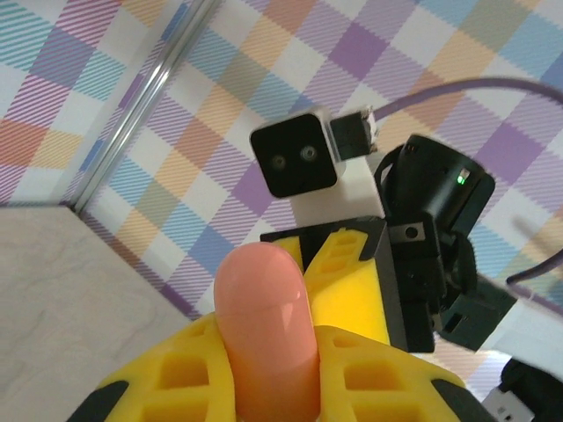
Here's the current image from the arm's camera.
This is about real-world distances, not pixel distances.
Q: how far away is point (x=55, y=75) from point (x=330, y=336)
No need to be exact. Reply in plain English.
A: Point (x=330, y=336) and point (x=55, y=75) sit about 28 inches from each other.
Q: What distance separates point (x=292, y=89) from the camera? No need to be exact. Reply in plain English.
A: Point (x=292, y=89) lies at roughly 29 inches from the camera.
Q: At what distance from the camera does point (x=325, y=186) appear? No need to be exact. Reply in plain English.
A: The distance from the camera to point (x=325, y=186) is 7 inches.
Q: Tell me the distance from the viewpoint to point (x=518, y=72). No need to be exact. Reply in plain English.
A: Seen from the camera, point (x=518, y=72) lies at a depth of 25 inches.
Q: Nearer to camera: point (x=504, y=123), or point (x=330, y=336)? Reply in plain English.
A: Looking at point (x=504, y=123) and point (x=330, y=336), what sits nearer the lens is point (x=330, y=336).
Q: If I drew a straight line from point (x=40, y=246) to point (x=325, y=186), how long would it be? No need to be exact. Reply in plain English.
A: The 3D distance between point (x=40, y=246) and point (x=325, y=186) comes to 25 inches.
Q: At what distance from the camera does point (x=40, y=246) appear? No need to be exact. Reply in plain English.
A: In this image, the depth of point (x=40, y=246) is roughly 24 inches.
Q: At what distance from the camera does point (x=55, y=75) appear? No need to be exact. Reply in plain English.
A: Point (x=55, y=75) is at a depth of 23 inches.
